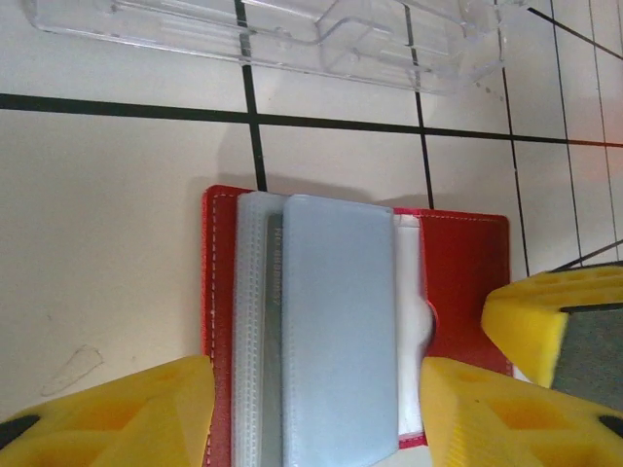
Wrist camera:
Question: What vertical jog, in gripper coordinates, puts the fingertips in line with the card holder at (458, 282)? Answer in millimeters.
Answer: The gripper should go 28 millimeters down.

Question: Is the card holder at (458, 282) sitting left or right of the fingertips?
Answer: Should be right.

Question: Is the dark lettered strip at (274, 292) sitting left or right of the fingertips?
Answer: Should be left.

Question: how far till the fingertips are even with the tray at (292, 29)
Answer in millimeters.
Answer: 101 millimeters in the pointing direction.

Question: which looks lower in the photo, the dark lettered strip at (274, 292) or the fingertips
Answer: The fingertips are lower in the photo.

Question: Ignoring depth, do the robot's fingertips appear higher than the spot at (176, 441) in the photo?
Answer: Yes.

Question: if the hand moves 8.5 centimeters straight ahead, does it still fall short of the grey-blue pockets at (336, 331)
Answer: no

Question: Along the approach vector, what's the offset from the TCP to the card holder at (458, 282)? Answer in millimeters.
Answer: The card holder at (458, 282): 84 millimeters.

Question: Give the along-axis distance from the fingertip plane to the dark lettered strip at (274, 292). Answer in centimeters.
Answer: 3.6 centimeters.

